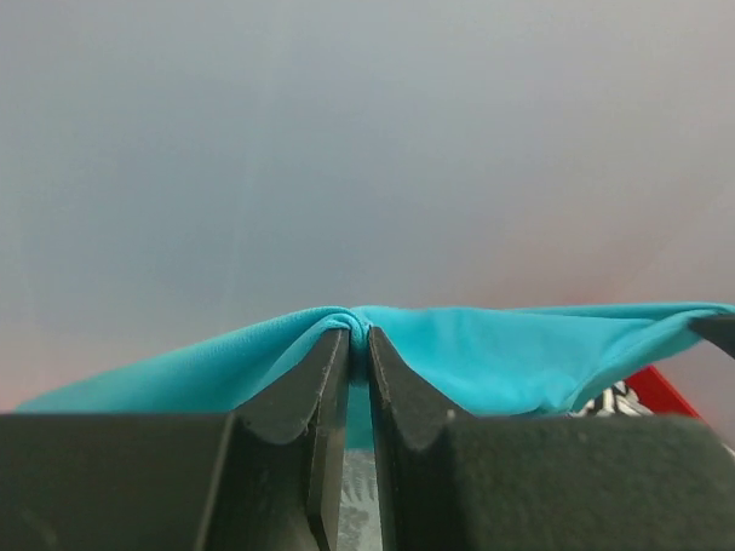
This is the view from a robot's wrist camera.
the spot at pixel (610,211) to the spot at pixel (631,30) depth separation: 0.237 m
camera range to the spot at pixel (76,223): 0.399 m
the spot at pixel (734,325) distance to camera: 0.359 m
